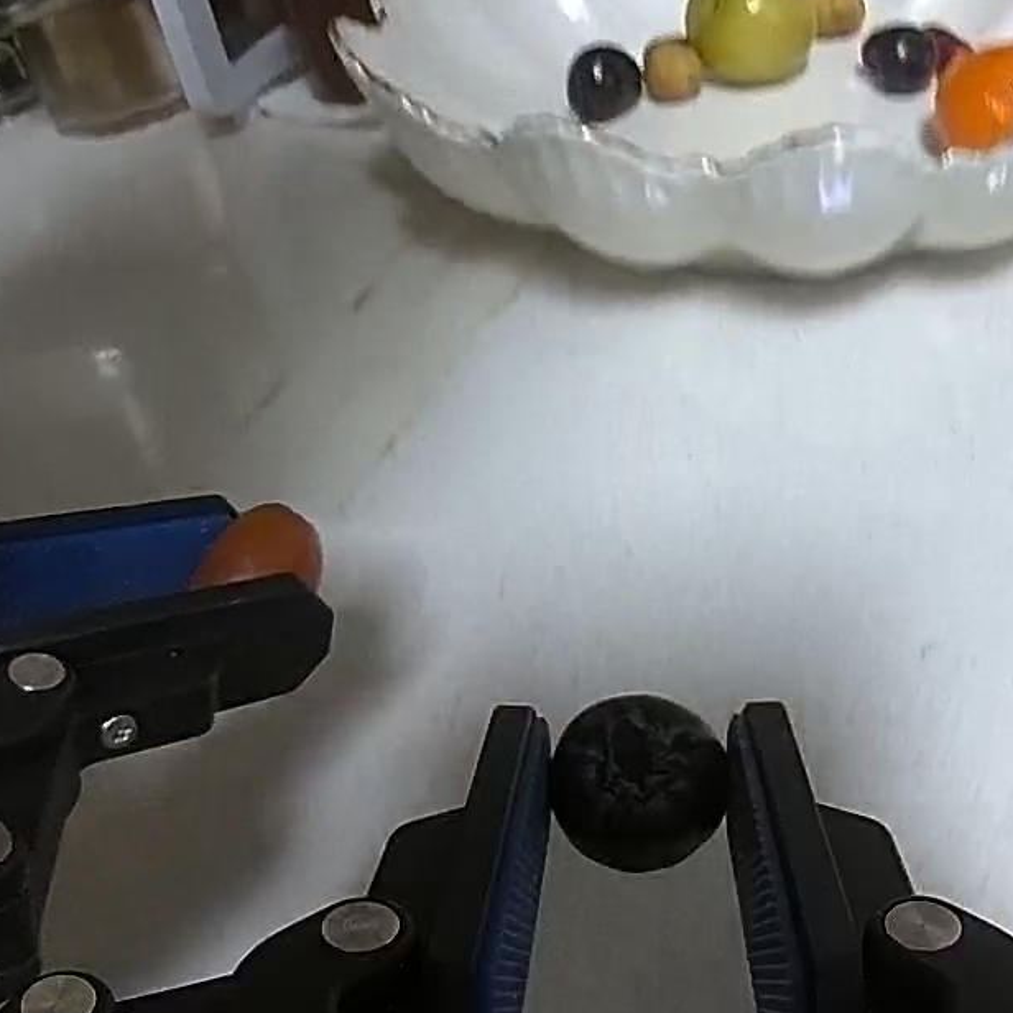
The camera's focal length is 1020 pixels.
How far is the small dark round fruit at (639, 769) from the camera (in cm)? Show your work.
Physical size ≈ 2.2 cm
Opposite edges: (639, 694), (639, 874)
Size in the image = 874 − 694 = 180 px
Depth = focal length × physical size / size in the image = 1020 × 2.2 / 180 = 12.5 cm
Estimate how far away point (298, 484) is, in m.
0.253
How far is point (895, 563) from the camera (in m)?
0.213
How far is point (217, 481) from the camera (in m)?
0.257
